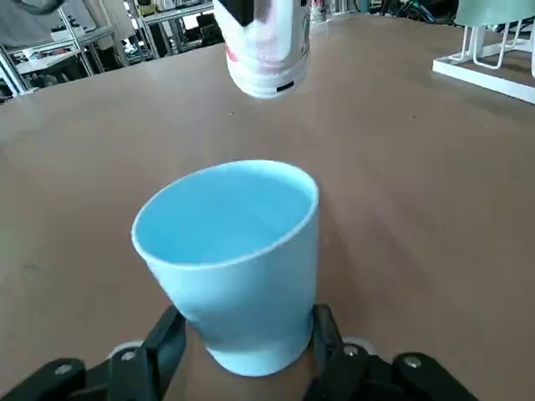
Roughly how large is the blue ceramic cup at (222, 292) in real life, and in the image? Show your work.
True span ≈ 10.2 cm
Endpoints: (221, 365), (226, 164)
Apparent span = √((226 - 221)² + (365 - 164)²) = 201 px
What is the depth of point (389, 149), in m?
0.307
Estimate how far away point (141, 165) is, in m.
0.389
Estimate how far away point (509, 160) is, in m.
0.258
